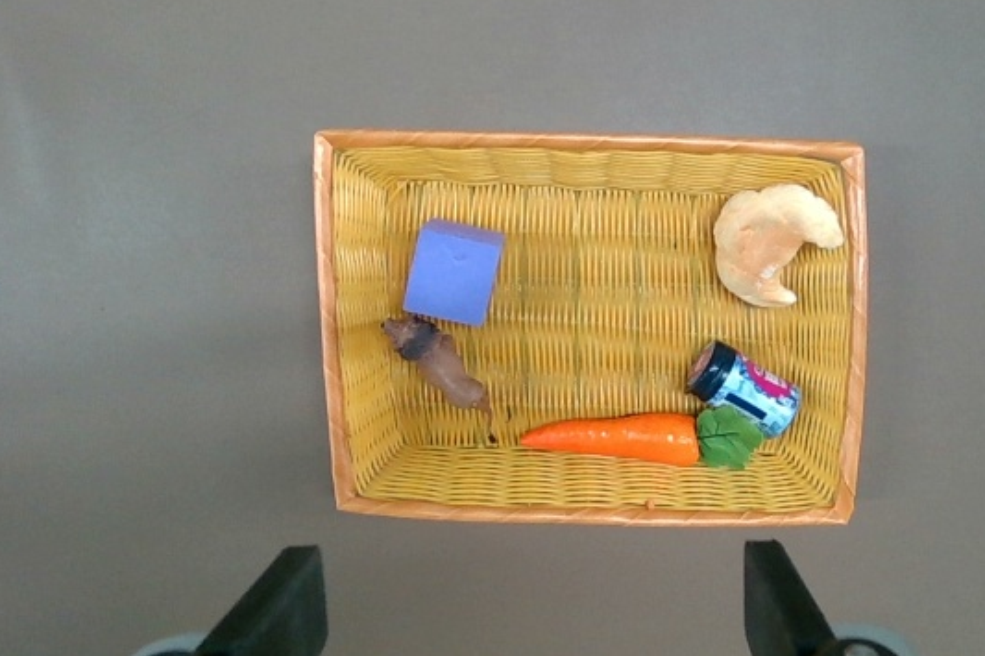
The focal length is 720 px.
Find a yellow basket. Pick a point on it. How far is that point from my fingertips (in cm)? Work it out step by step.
Where the fingertips would meet: at (537, 553), depth ≈ 16.4 cm
Yellow basket: at (607, 303), depth ≈ 57.7 cm
Forward = object depth - fingertip depth = 57.7 - 16.4 = 41.3 cm
Right of the fingertips ≈ 2.9 cm
Down from the fingertips ≈ -5.1 cm
Straight-line distance = √(forward² + right² + down²) = √(41.3² + 2.9² + (-5.1)²) = 41.7 cm
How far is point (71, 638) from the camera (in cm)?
61.4
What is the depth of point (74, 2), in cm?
56.1
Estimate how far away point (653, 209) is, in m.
0.568
